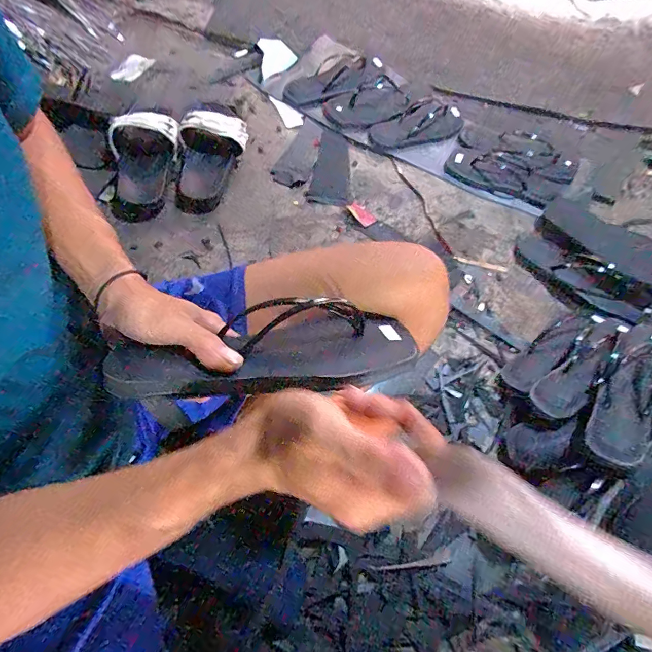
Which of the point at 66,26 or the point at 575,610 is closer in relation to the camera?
the point at 575,610

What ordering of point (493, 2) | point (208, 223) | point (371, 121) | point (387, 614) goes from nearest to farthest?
1. point (387, 614)
2. point (208, 223)
3. point (371, 121)
4. point (493, 2)

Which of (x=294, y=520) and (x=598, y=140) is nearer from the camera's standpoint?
(x=294, y=520)

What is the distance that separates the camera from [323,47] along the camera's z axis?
3.125ft

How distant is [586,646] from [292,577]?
35.2cm

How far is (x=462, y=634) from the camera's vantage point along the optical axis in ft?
1.545

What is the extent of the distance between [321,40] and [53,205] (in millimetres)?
897

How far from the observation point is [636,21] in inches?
48.38

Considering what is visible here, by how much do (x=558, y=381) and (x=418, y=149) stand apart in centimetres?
54.5

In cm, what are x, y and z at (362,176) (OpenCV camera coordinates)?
(7.3, -30.2, 81.4)

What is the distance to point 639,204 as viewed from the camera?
0.885 m

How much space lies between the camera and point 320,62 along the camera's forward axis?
0.934m

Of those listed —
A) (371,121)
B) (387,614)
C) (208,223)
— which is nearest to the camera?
(387,614)

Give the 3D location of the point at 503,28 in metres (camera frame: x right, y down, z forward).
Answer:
(0.502, -0.842, 1.136)

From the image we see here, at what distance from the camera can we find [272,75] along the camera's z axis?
89.9cm

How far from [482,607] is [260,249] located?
0.604 m

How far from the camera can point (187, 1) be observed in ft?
3.221

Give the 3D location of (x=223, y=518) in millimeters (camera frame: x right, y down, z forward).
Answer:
(-118, 222, 462)

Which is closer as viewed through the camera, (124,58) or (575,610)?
(575,610)

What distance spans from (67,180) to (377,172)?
61.5 centimetres

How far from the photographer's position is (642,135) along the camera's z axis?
3.100ft

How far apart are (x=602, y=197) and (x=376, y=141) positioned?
1.642 feet

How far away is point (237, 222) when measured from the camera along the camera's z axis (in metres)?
0.721
